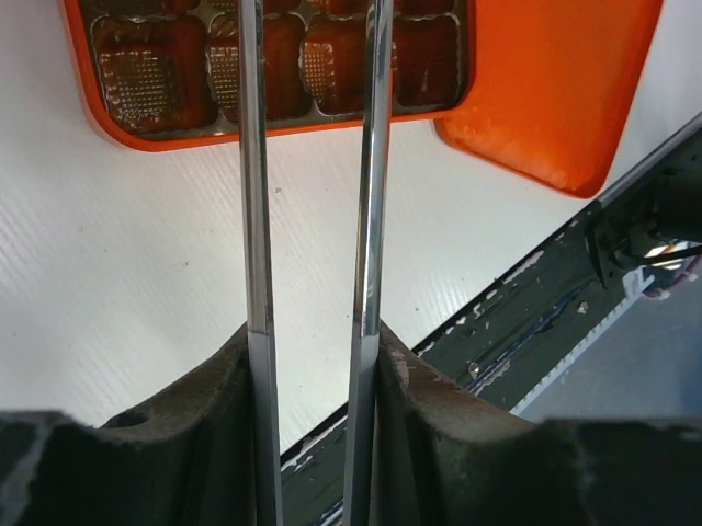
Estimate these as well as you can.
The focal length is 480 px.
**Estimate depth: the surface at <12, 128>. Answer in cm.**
19.2 centimeters or so.

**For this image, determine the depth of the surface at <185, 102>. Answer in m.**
About 0.181 meters.

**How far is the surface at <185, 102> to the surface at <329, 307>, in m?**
About 0.158 meters, straight-line.

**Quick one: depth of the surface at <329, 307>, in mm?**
The depth is 300 millimeters.

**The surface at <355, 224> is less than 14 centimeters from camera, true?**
No.

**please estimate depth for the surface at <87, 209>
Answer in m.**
The surface at <87, 209> sits about 0.215 meters away.

